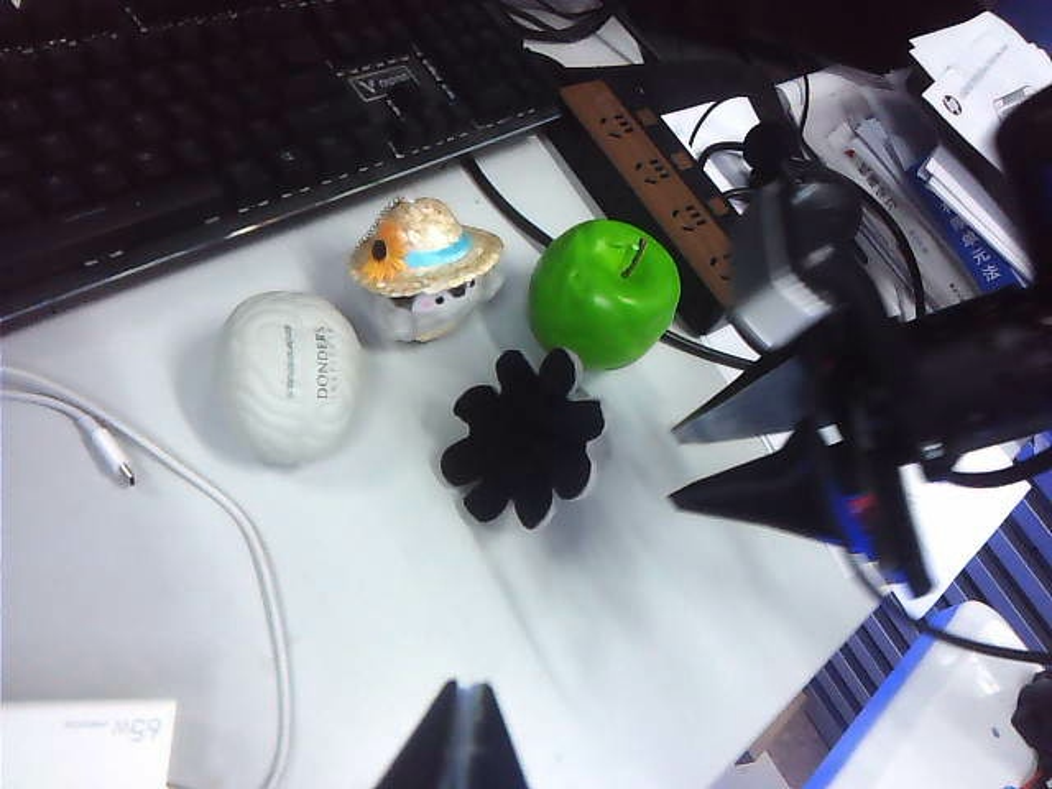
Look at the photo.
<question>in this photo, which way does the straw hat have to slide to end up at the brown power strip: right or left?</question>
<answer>right</answer>
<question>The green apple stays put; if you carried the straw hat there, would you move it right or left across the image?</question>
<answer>right</answer>
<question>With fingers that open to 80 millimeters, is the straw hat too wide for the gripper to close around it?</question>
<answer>no</answer>
